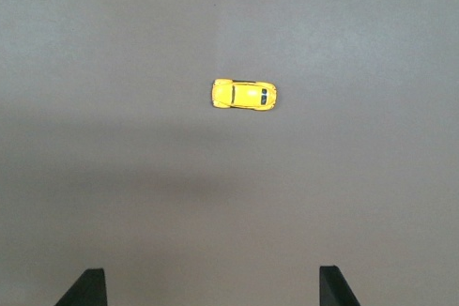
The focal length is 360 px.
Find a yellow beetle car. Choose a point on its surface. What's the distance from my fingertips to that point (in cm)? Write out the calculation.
Where the fingertips would meet: at (214, 272), depth ≈ 16.4 cm
Yellow beetle car: at (257, 96), depth ≈ 57.2 cm
Forward = object depth - fingertip depth = 57.2 - 16.4 = 40.8 cm
Right of the fingertips ≈ 4.2 cm
Down from the fingertips ≈ -12.9 cm
Total distance = √(forward² + right² + down²) = √(40.8² + 4.2² + (-12.9)²) = 43.0 cm
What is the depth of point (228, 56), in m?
0.603
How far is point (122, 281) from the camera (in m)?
0.677
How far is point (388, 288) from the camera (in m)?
0.642
